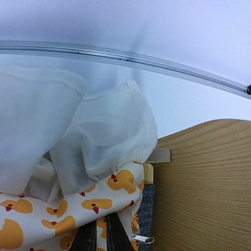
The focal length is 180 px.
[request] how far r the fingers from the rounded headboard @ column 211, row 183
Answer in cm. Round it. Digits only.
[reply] 6
